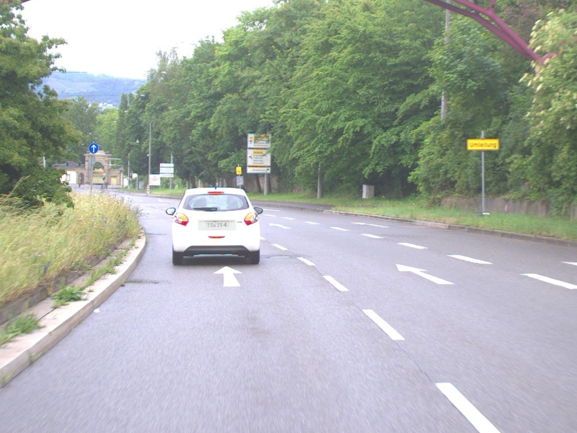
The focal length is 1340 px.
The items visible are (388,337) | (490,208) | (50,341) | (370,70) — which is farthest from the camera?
(370,70)

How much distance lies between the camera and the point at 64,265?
1705 centimetres

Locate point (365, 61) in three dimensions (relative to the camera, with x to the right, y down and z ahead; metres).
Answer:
(4.04, -8.12, 70.09)

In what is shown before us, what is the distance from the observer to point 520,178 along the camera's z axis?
46.3m

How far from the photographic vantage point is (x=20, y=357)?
10916mm

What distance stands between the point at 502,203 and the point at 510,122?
3076 mm

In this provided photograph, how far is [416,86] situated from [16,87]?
159 ft

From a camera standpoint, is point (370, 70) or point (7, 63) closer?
point (7, 63)

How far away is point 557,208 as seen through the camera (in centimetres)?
4066

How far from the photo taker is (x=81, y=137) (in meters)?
23.5

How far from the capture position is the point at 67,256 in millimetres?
18000

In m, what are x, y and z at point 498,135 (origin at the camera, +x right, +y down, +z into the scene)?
(7.53, -2.89, 47.66)

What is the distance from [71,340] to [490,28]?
38880mm

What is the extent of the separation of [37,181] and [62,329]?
34.1 ft

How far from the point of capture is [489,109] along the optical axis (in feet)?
159

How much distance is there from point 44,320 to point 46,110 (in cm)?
1060

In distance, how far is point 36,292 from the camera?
49.2 ft

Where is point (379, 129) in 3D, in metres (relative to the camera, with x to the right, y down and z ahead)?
(4.71, -4.46, 68.75)

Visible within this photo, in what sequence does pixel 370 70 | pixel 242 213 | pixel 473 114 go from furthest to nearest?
pixel 370 70 > pixel 473 114 > pixel 242 213

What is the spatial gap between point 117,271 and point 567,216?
2102 cm

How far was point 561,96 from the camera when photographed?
3211 cm

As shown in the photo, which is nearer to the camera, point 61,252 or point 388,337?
point 388,337

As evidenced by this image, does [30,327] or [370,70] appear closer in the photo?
[30,327]
